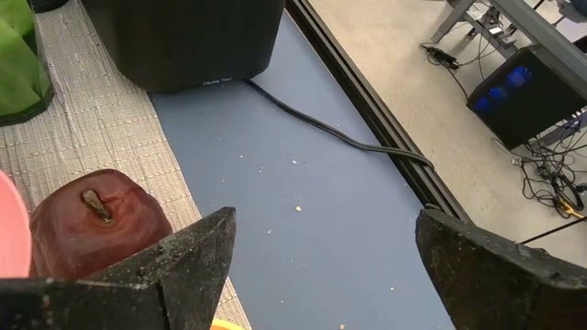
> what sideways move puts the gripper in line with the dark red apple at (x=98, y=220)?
10.8 centimetres left
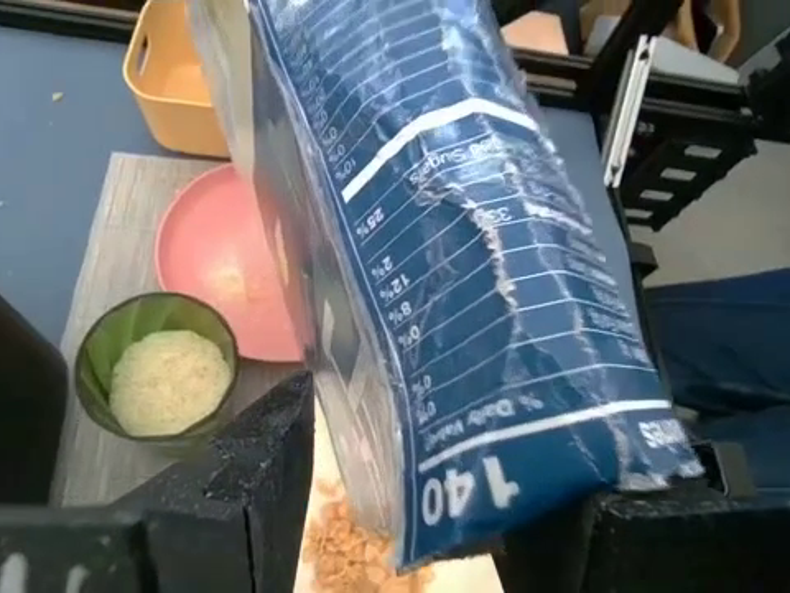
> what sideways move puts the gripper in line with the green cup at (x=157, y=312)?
12.7 centimetres left
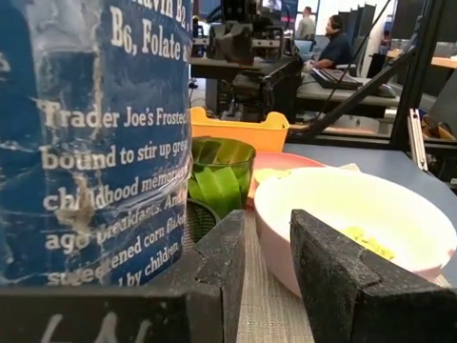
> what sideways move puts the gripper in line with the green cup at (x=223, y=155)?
3.4 centimetres left
